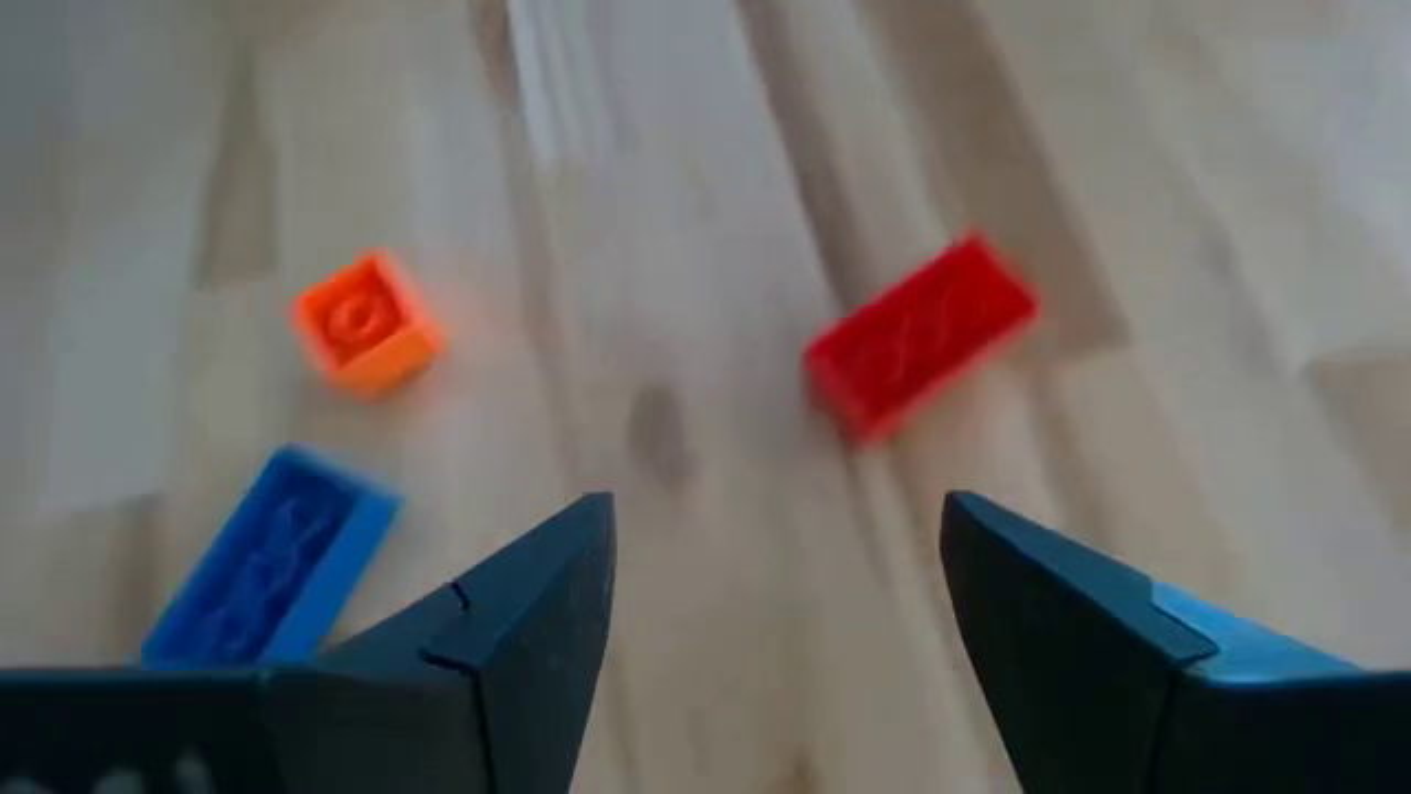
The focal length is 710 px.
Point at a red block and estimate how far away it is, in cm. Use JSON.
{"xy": [920, 331], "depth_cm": 20.5}
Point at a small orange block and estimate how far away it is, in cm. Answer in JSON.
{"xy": [362, 325], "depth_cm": 21.8}
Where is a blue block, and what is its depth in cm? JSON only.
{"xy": [272, 559], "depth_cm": 19.1}
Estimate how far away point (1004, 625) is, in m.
0.085
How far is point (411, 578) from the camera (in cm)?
20.7
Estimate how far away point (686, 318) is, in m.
0.231
